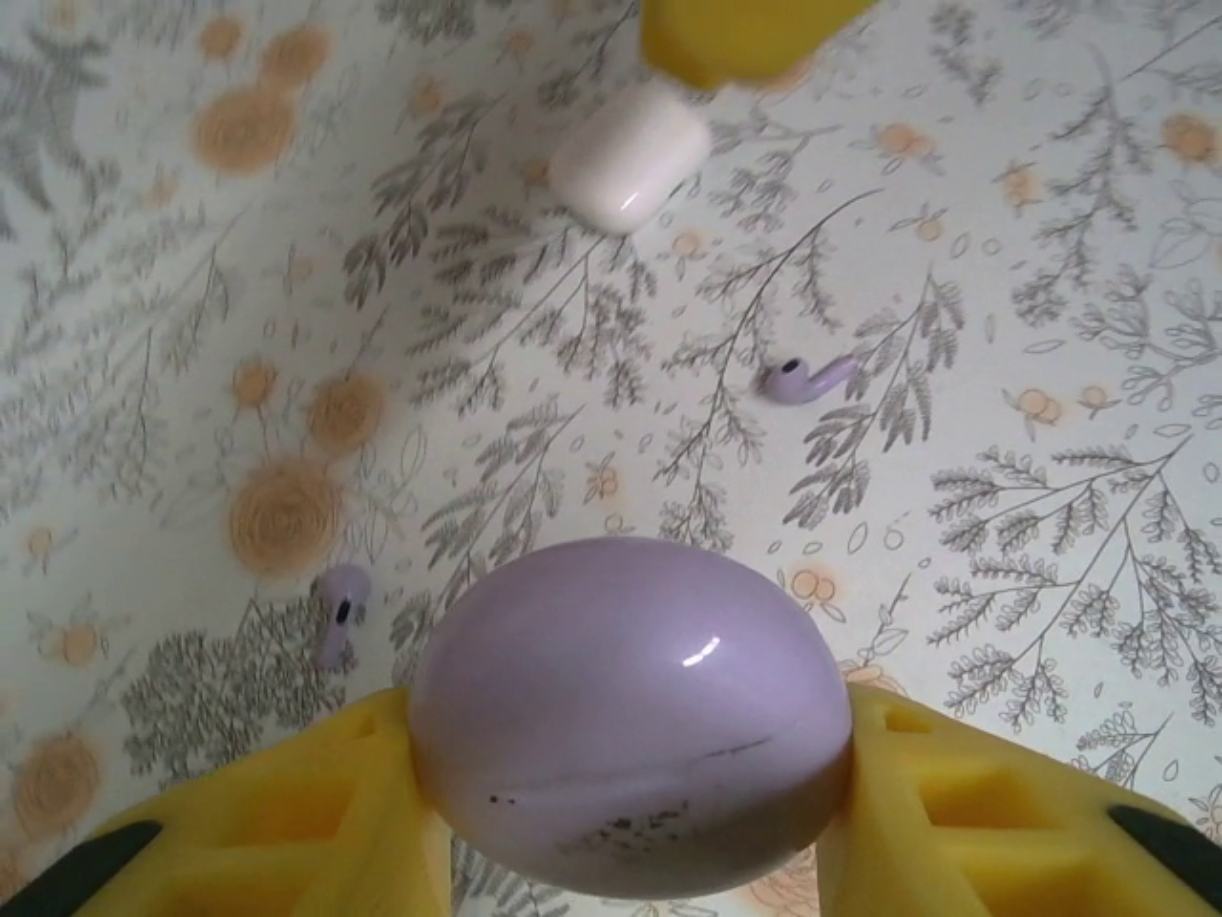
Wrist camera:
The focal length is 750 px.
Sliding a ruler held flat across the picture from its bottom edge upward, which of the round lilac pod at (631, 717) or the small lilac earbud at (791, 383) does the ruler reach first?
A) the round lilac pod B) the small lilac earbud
A)

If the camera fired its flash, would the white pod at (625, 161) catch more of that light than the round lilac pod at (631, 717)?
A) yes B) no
B)

